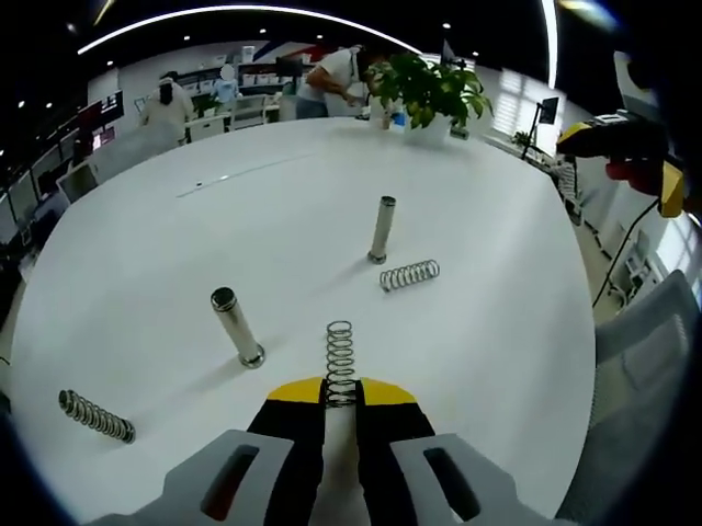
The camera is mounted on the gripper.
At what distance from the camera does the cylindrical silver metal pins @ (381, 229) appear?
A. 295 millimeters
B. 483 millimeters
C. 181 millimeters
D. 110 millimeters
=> C. 181 millimeters
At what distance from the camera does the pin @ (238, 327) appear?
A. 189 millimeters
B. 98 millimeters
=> B. 98 millimeters
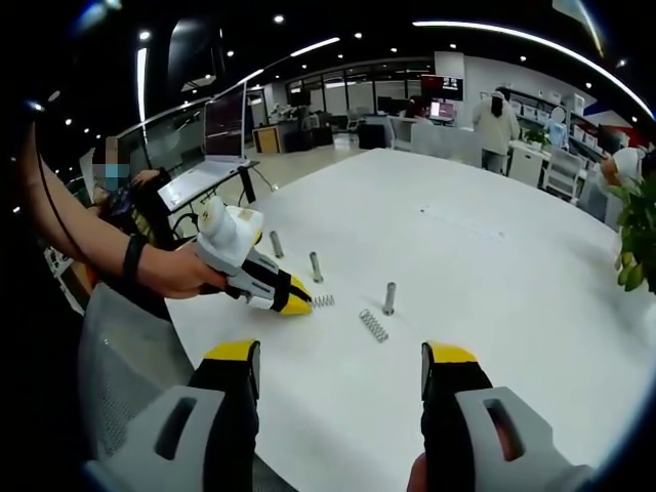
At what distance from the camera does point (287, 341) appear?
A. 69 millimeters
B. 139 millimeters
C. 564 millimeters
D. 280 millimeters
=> D. 280 millimeters
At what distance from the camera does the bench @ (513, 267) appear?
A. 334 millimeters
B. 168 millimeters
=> A. 334 millimeters
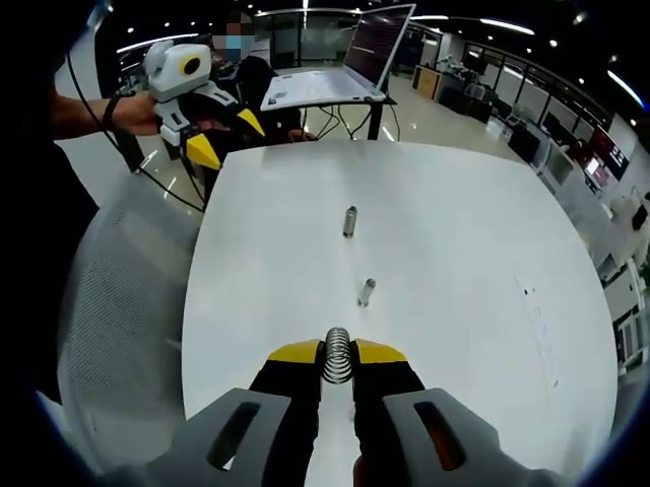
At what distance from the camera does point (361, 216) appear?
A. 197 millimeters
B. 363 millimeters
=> B. 363 millimeters
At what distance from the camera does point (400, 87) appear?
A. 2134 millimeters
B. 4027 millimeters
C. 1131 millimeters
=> B. 4027 millimeters
